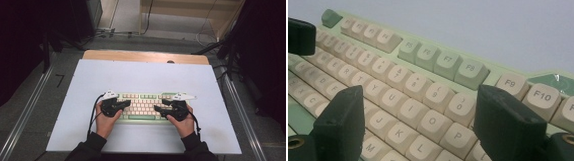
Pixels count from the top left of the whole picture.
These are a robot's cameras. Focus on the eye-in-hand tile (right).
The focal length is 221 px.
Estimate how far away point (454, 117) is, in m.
0.14
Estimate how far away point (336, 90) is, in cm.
18.5
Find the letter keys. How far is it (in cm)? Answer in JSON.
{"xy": [420, 126], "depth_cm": 14.6}
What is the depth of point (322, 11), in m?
0.34
